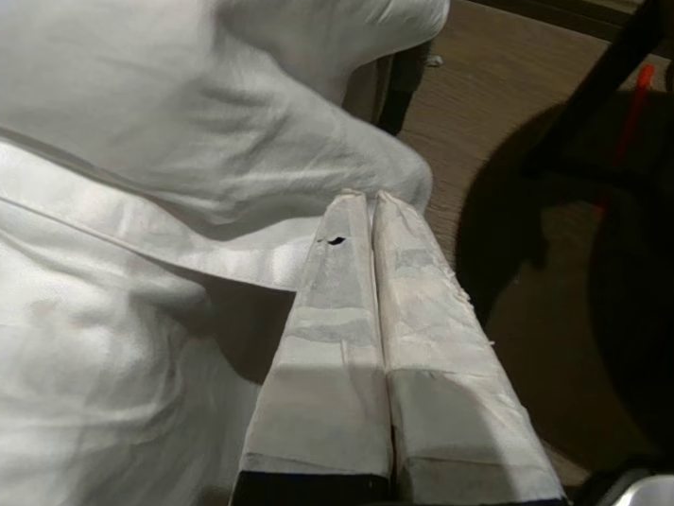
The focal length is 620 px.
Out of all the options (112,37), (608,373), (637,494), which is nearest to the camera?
(112,37)

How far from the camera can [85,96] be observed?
6.14 inches

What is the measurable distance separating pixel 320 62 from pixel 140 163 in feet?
0.263

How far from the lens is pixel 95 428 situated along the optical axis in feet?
0.586

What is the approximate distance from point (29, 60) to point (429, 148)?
69.6 cm

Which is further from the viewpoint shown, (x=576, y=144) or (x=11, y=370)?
(x=576, y=144)

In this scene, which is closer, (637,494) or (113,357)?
(113,357)

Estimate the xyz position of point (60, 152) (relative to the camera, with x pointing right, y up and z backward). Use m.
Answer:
(-0.079, 0.029, -0.172)

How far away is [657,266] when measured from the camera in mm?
772

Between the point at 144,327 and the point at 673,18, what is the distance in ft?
1.069

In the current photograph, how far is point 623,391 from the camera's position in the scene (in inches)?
29.08

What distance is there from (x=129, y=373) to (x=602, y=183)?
728 millimetres

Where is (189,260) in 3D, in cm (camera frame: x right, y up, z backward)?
(-4.8, -0.3, -19.7)

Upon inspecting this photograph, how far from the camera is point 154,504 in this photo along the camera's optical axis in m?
0.230

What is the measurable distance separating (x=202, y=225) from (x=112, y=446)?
2.89 inches

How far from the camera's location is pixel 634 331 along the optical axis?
0.754 m

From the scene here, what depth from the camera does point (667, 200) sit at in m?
0.784

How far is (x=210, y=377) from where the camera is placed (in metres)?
0.268

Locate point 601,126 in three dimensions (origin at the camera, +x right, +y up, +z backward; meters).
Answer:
(0.346, 0.166, -0.818)

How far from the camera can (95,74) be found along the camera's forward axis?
15.3 cm

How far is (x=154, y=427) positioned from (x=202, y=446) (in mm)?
60

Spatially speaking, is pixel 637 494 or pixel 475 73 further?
pixel 475 73

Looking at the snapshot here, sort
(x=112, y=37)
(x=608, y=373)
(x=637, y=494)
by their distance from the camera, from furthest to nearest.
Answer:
(x=608, y=373) → (x=637, y=494) → (x=112, y=37)
